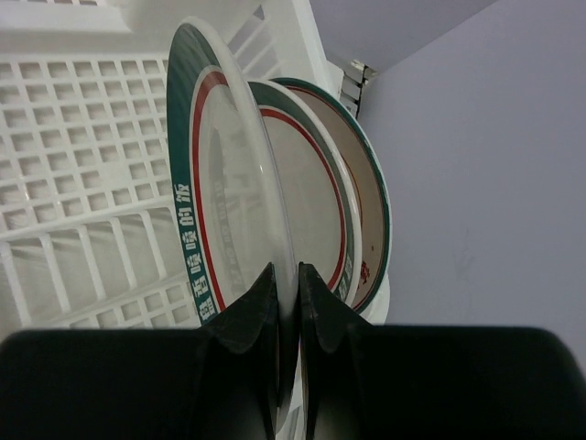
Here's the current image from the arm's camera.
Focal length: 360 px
Checking the surface at (164, 105) against the surface at (65, 139), the one with less depth is the surface at (65, 139).
The distance between the lens and the surface at (338, 283) is 21.3 cm.
The scene depth at the surface at (139, 114) is 33.6 cm.
The distance between the camera and the surface at (477, 320) comes out to 32.1 cm.
The camera sees the surface at (486, 52) at a depth of 39.0 cm.
A string stretched from the surface at (486, 52) to the surface at (139, 155) would measure 37.9 cm.
